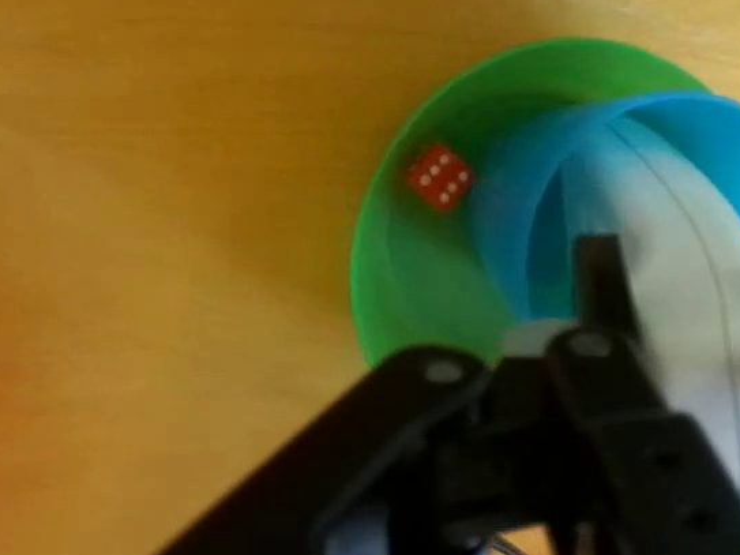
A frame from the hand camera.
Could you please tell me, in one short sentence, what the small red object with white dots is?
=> It is a die.
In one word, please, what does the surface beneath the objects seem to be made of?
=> Wood
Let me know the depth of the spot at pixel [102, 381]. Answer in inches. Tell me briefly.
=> The spot at pixel [102, 381] sits 11.6 inches from the camera.
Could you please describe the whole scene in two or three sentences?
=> A green bowl sits on a light brown surface, with a small red object and a blue cup inside it. A smooth white object with a dark line along it extends into the blue cup. Blurry black gripper parts cover the bottom of the view.
